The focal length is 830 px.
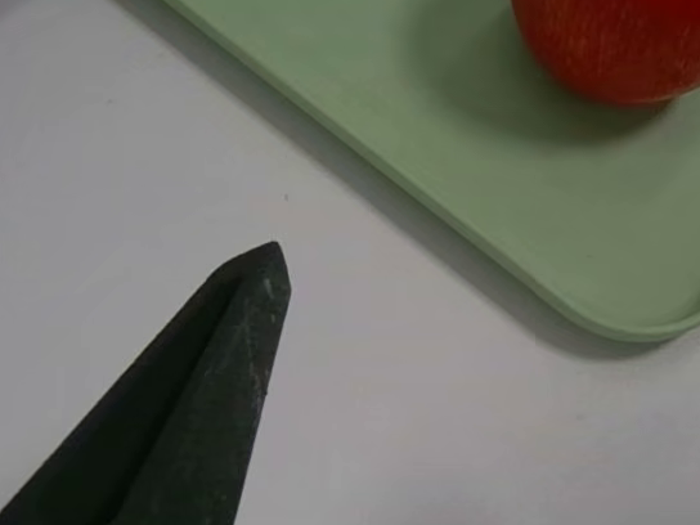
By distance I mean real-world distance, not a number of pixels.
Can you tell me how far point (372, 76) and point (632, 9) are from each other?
0.289 ft

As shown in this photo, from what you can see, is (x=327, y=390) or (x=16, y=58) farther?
(x=16, y=58)

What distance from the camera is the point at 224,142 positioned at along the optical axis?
0.860ft

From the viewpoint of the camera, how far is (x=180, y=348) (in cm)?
10.0

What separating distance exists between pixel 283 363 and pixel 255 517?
41 millimetres

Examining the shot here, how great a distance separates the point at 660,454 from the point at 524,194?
87 mm

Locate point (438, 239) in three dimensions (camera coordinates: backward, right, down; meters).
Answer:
(-0.245, 0.027, -0.007)

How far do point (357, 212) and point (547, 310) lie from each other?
0.206 feet

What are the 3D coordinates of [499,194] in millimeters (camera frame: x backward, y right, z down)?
(-248, 45, -20)

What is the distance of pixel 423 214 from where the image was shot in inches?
9.80

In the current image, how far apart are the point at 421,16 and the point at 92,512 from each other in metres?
0.226

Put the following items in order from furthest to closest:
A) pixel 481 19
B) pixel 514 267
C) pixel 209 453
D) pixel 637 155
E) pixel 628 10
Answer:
pixel 481 19 → pixel 637 155 → pixel 514 267 → pixel 628 10 → pixel 209 453

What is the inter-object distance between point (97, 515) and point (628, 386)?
6.89 inches

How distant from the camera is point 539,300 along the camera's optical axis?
0.774ft

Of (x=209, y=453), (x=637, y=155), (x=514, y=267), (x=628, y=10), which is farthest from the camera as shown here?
(x=637, y=155)

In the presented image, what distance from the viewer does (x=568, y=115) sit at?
10.21 inches

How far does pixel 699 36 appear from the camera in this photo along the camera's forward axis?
0.211 meters

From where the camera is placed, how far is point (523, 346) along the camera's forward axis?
23.0 centimetres

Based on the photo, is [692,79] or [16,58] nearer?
[692,79]

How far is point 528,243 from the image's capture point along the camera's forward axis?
0.240 metres

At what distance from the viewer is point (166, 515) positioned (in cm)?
8.5

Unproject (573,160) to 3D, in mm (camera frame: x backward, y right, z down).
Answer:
(-252, 69, -32)

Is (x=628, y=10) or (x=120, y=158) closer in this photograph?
(x=628, y=10)
